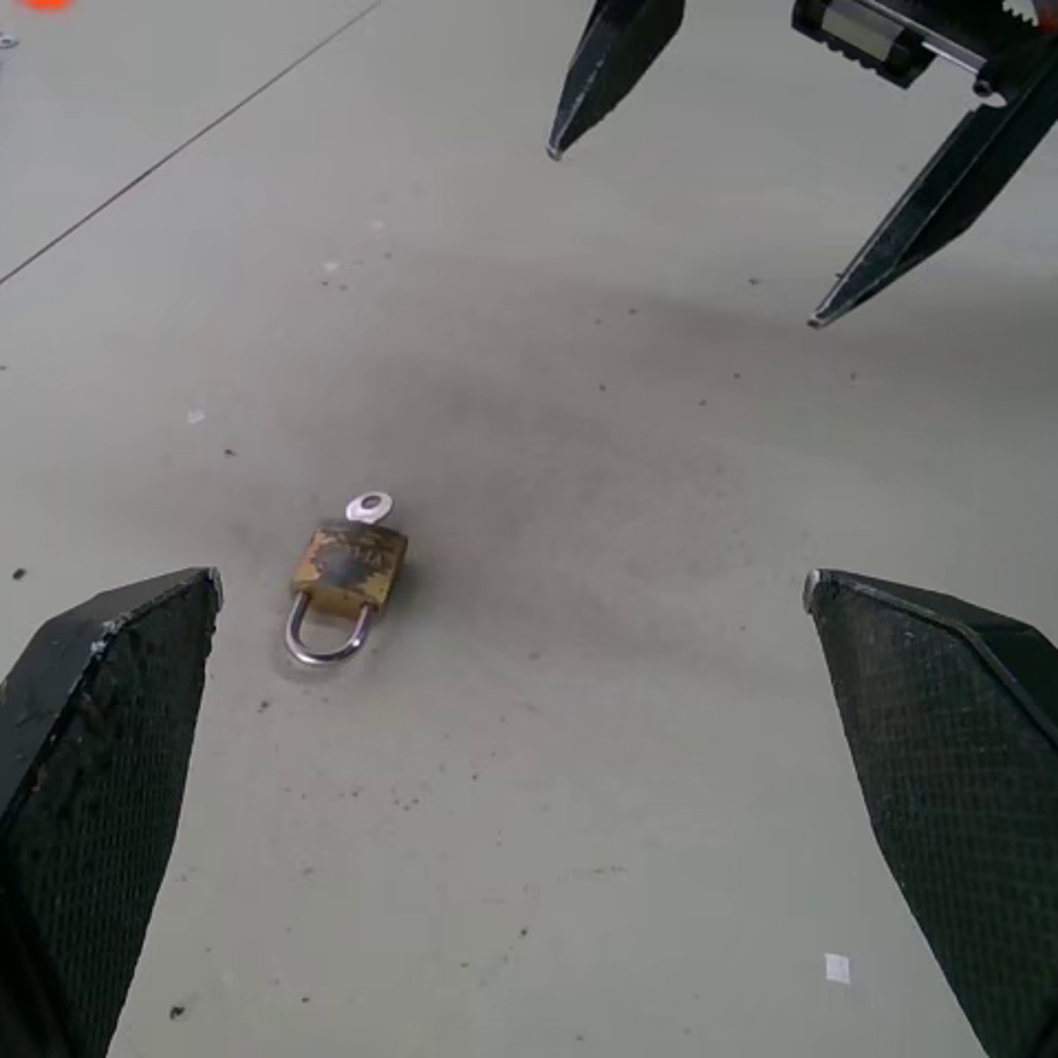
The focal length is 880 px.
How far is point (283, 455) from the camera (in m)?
0.243
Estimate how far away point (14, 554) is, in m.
0.215
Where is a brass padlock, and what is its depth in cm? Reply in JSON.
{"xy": [349, 571], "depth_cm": 20.6}
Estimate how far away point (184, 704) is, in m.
0.091
